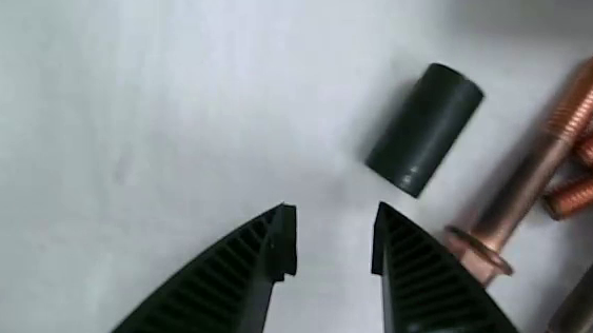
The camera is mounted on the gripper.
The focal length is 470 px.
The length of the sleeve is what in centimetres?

3.5 centimeters

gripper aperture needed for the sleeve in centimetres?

1.7 centimeters

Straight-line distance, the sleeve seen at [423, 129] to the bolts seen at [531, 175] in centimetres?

3.3 centimeters

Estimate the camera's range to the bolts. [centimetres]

13.2 centimeters

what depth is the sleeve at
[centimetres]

12.8 centimeters

